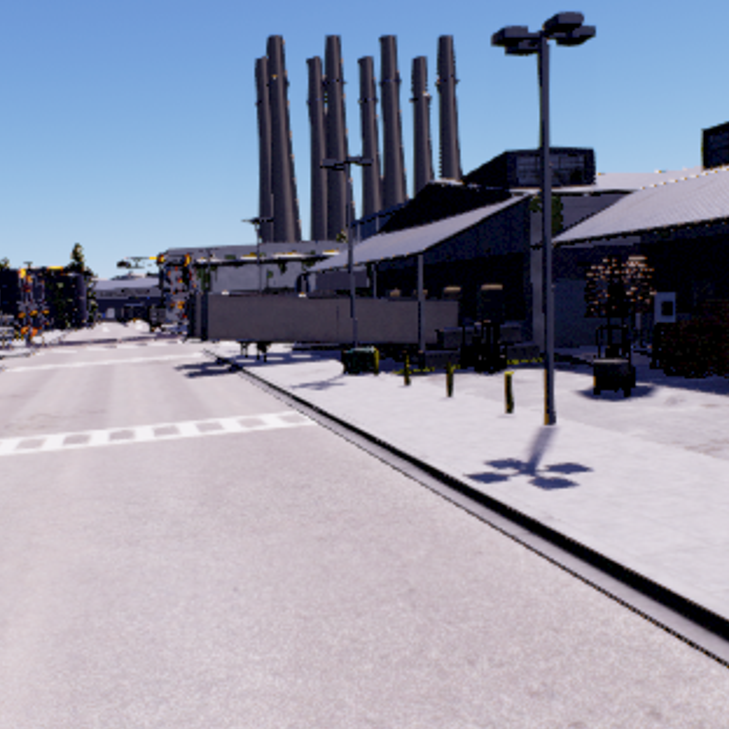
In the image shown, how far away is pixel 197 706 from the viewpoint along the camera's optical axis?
735 centimetres

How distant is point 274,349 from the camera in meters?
53.8

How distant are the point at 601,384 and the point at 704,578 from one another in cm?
1603

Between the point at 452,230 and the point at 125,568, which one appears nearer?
the point at 125,568

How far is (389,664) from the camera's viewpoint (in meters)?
8.21

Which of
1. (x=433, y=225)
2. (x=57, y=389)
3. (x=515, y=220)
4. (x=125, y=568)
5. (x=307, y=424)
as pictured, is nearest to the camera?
(x=125, y=568)

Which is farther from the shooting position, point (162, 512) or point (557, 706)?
point (162, 512)

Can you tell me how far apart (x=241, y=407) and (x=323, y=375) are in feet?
25.9

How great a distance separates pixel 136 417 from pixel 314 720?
69.3ft

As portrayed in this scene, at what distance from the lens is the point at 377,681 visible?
7.87 m

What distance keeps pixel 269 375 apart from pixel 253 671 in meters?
28.7

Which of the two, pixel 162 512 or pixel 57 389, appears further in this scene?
pixel 57 389

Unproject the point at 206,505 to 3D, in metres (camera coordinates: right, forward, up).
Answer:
(-3.22, 14.66, -2.87)

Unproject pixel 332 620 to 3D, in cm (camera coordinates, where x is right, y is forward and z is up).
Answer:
(-44, 934, -324)

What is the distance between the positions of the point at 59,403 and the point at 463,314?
24.6 meters

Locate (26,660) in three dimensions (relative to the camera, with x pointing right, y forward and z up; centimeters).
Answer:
(-401, 831, -352)

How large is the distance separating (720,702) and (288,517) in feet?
25.8

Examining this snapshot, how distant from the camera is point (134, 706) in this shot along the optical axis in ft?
24.1

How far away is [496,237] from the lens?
41764mm

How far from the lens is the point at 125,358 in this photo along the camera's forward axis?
56.5 meters

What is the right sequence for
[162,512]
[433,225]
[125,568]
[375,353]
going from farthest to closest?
1. [433,225]
2. [375,353]
3. [162,512]
4. [125,568]

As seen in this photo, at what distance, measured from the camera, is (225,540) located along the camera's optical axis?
12.5 m

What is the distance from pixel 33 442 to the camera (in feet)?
73.3
